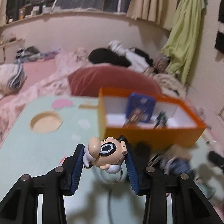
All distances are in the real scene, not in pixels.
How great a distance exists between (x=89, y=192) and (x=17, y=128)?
19.7 cm

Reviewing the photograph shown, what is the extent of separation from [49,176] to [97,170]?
117 millimetres

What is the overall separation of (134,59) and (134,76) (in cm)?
73.7

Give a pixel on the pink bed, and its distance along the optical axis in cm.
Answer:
[35, 68], 88.3 cm

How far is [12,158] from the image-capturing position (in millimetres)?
136

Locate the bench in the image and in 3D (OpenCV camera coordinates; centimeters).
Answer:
[31, 155], at (-13.5, 7.2, 15.5)

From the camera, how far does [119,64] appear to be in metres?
0.995

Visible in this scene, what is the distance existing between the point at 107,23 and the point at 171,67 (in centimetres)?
82.4

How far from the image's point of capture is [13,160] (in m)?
0.133

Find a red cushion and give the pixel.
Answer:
(112,80)

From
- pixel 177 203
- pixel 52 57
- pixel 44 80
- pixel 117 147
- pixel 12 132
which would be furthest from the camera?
pixel 52 57

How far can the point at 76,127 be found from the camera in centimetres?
23.5

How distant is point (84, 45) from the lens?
118.5cm

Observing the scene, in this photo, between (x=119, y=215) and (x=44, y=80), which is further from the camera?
(x=44, y=80)

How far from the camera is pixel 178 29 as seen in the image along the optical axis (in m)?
0.747

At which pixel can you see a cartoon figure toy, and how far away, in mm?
(104, 153), 97 mm

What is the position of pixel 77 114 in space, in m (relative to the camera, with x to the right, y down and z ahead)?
(-0.080, 0.006, 0.268)

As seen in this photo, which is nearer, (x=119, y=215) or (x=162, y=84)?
(x=119, y=215)

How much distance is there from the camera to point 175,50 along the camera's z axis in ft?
2.746

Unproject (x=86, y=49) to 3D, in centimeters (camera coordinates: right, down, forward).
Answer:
(-28.7, -73.8, 121.1)

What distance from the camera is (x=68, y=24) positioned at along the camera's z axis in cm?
99.6
